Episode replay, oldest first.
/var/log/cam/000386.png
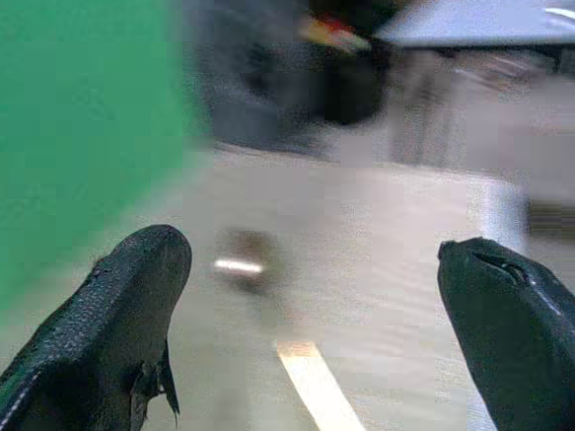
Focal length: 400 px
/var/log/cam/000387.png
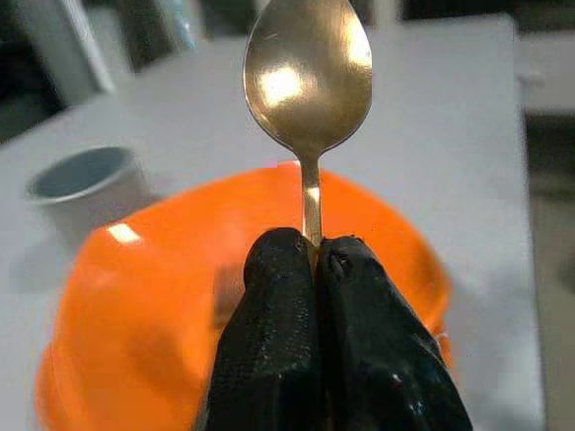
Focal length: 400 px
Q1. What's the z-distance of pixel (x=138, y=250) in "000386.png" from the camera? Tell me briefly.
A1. Estimated at 8.0 cm.

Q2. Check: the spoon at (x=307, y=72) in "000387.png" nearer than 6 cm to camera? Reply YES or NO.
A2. NO

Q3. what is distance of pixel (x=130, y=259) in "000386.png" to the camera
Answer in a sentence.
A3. I'd estimate 7.7 cm.

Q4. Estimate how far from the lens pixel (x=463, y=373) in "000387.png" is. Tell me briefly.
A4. 20.3 cm, roughly.

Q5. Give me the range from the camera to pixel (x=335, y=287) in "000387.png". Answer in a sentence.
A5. I'd estimate 7.3 cm.

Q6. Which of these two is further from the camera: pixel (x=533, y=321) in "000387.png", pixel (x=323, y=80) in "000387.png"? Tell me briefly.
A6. Farther: pixel (x=533, y=321) in "000387.png"

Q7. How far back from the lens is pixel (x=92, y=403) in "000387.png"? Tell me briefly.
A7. 15.6 cm.

